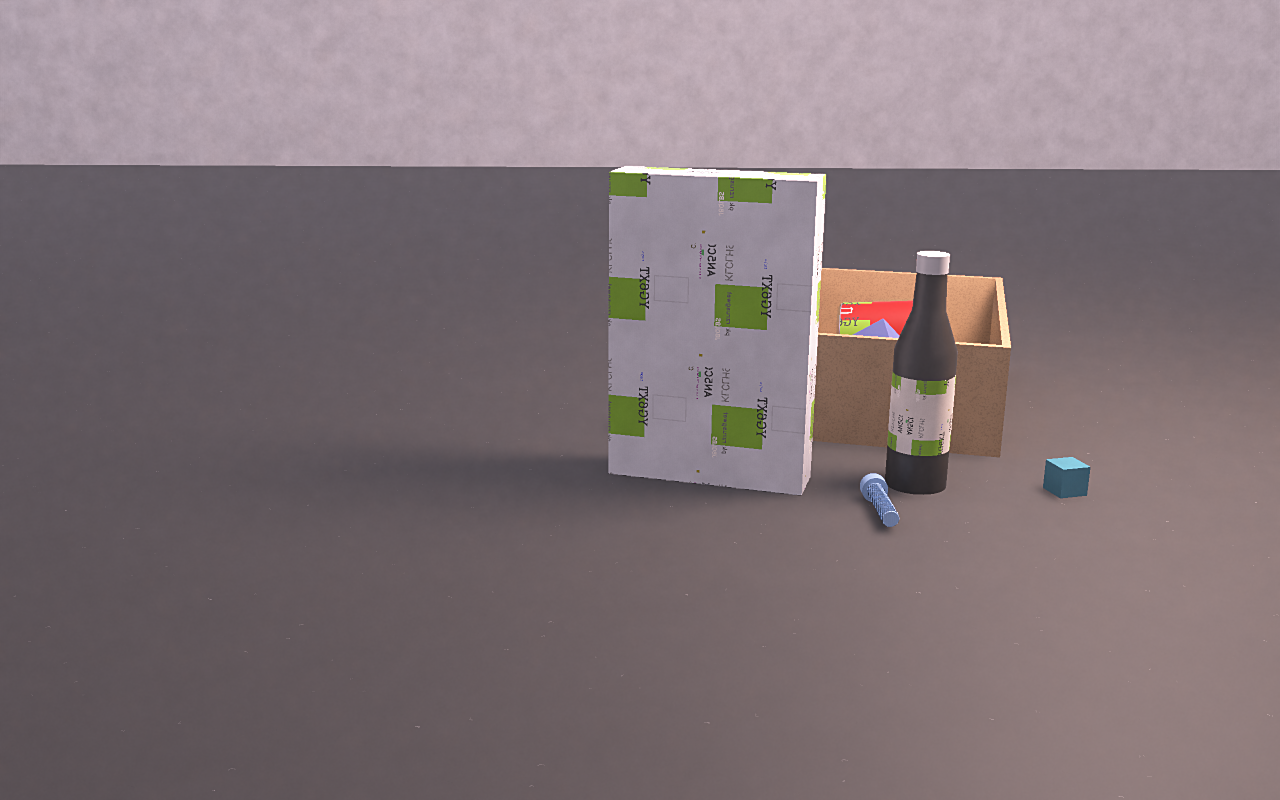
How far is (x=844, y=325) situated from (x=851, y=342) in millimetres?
250

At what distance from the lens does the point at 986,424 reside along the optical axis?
50.85 inches

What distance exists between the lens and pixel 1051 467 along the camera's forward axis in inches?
47.12

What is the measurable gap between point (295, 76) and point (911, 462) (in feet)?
10.150

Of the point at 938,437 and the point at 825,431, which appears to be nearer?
the point at 938,437

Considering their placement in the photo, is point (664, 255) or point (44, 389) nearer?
point (664, 255)

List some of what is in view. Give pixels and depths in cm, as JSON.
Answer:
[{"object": "cube", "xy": [1066, 477], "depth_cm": 118.1}, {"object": "bolt", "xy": [879, 498], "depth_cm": 113.1}]

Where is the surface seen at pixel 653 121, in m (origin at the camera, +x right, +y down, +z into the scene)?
(0.042, -0.876, 3.855)

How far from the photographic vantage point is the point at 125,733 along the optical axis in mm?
782

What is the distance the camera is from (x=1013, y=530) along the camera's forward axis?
1.110 metres

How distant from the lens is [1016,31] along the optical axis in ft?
12.522

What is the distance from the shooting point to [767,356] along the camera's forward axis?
1157 mm

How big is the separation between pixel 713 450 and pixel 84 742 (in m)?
0.623

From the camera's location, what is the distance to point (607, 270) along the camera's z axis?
7.425 feet

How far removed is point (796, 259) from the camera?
3.686ft

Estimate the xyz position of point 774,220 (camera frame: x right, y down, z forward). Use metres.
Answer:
(0.123, -0.164, 1.119)

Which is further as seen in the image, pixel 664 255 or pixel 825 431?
pixel 825 431

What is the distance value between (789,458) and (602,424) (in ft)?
0.936
